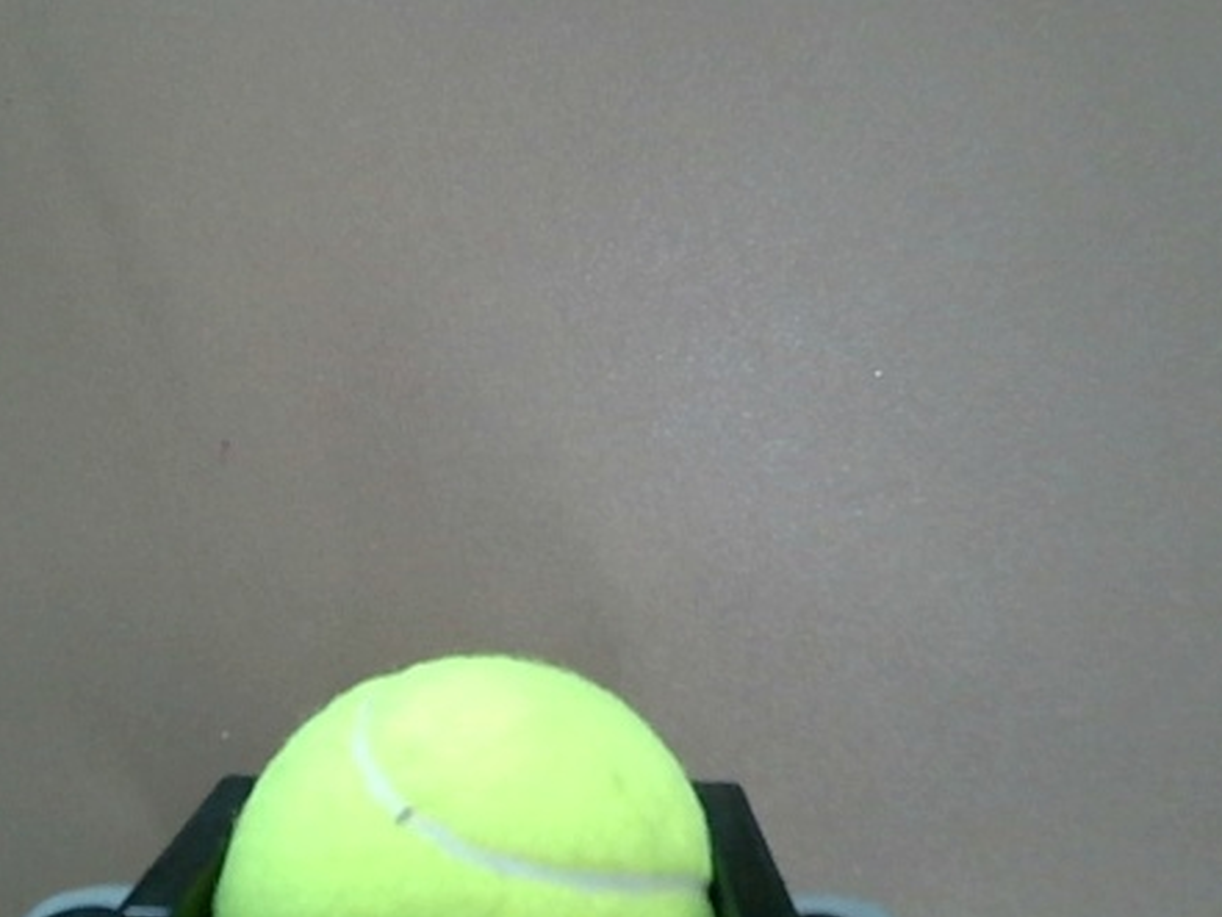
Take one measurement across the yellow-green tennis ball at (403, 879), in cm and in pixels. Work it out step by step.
True size ≈ 5.8 cm
Endpoints: (223, 879), (707, 879)
Size in the image = 707 − 223 = 484 px
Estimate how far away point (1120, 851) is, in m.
0.179
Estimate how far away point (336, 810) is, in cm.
12.6
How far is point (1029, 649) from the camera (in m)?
0.184
